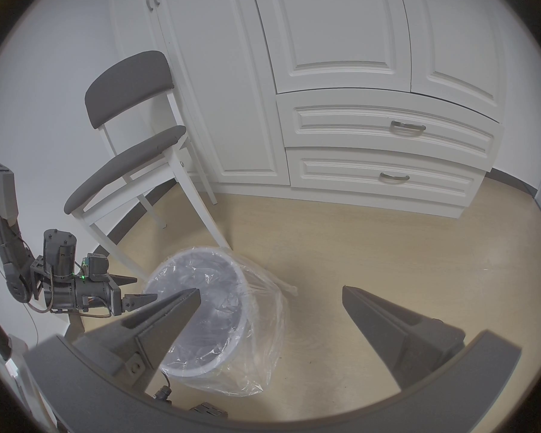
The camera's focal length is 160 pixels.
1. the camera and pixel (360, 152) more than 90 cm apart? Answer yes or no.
no
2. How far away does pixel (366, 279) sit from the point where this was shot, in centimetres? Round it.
40 cm
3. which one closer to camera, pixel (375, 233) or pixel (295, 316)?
pixel (295, 316)
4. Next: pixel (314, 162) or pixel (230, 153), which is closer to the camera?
pixel (314, 162)
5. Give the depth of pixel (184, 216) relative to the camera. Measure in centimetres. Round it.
80 cm
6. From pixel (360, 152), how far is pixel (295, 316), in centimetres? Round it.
54 cm
